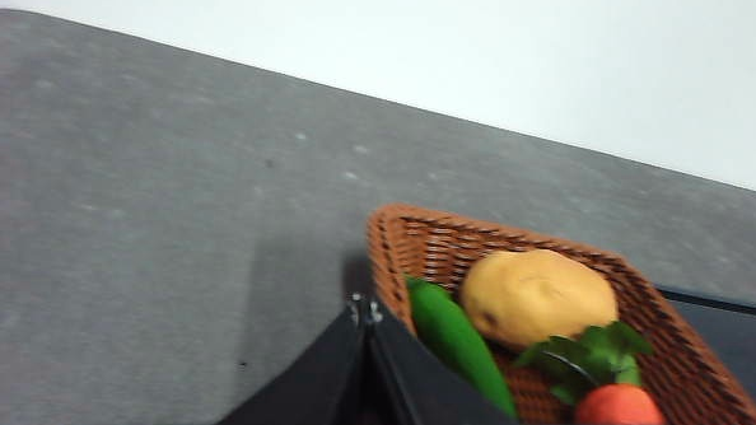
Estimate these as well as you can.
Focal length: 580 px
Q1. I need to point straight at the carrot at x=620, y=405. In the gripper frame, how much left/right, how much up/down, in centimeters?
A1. 12.4 cm to the right, then 12.0 cm down.

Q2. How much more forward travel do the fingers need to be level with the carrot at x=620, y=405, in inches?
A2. Roughly 4.5 in.

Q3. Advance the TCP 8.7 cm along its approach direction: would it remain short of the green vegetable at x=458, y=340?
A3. Yes.

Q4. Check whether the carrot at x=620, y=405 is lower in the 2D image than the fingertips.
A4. Yes.

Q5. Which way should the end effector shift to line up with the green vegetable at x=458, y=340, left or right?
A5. Right.

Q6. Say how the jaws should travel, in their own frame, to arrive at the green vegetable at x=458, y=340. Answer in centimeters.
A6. 4.9 cm to the right, then 10.5 cm down, then 14.6 cm forward.

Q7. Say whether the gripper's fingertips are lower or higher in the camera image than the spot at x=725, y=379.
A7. Higher.

